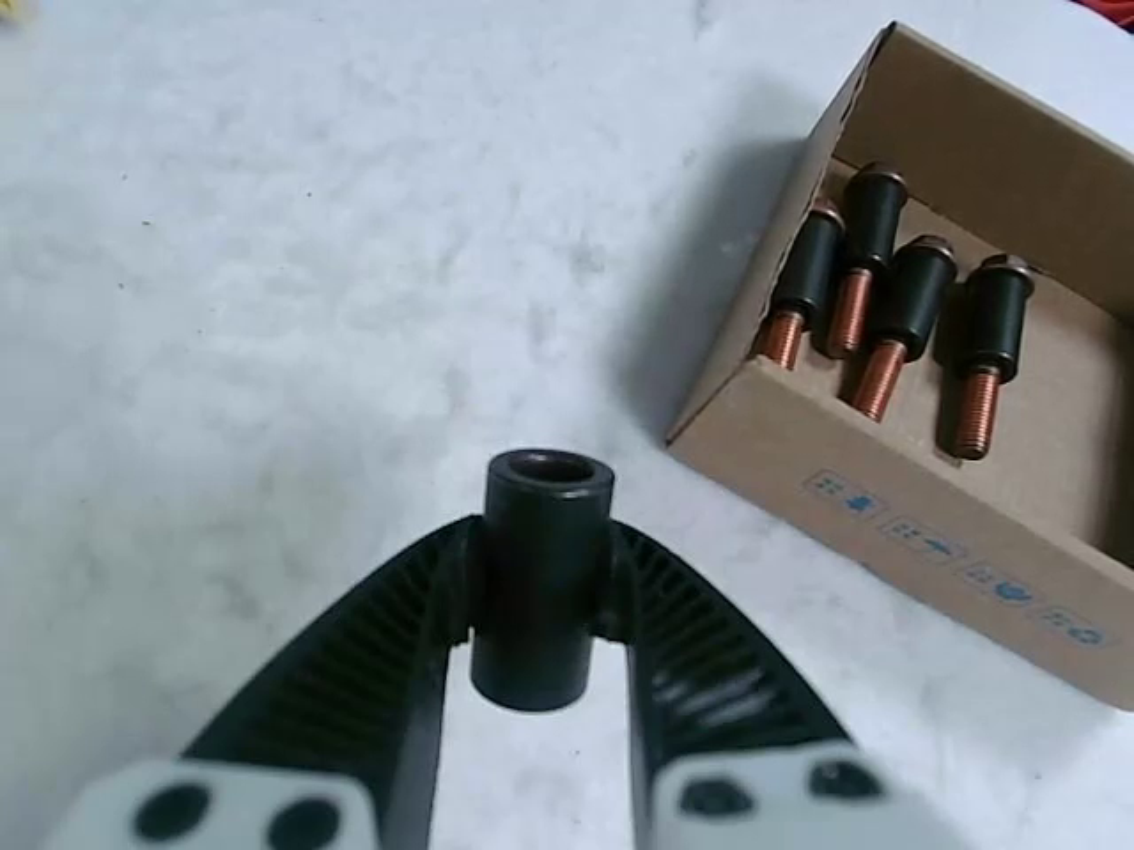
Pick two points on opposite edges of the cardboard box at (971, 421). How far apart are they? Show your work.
Physical span: about 14.6 cm
Endpoints: (884, 579), (1123, 149)
Span in the image = sqrt((1123 - 884)^2 + (579 - 149)^2) = 492 px
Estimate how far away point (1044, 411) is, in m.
0.255
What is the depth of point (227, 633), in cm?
18.6
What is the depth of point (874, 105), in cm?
25.5
